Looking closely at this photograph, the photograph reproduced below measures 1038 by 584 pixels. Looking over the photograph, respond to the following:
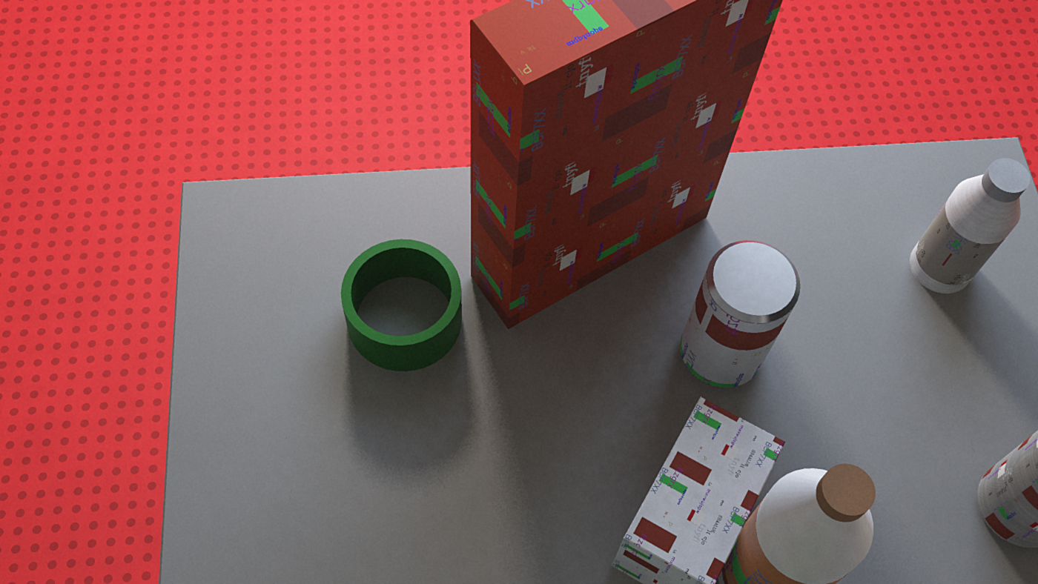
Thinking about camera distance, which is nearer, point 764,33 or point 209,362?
point 764,33

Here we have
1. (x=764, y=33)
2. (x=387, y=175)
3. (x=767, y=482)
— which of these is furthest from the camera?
(x=387, y=175)

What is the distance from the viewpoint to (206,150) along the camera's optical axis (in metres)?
1.730

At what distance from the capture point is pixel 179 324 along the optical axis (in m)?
0.890

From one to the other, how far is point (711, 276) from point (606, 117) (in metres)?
0.150

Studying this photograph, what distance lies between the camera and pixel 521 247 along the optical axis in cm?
79.0

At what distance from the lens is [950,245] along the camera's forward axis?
875mm

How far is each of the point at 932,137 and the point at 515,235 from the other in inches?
48.55

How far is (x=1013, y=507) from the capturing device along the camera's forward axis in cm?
79.4

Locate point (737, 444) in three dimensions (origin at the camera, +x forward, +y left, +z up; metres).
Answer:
(0.781, -0.151, -0.105)

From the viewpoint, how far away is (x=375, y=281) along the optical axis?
904 mm

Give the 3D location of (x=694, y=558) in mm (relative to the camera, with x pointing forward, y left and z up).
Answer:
(743, -115, -175)

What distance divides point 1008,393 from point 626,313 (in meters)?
0.305

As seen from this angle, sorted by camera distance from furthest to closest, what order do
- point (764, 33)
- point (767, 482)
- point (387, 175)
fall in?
1. point (387, 175)
2. point (767, 482)
3. point (764, 33)

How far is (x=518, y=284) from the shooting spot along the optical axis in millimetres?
839

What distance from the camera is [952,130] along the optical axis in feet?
5.905

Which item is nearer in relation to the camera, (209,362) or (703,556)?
(703,556)

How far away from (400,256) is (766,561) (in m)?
0.365

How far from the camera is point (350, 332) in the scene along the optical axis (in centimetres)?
87.0

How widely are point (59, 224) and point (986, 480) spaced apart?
133.4cm

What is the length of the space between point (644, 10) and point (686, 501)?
324mm

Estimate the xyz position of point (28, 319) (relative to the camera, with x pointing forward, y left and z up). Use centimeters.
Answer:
(158.7, 68.9, -3.8)
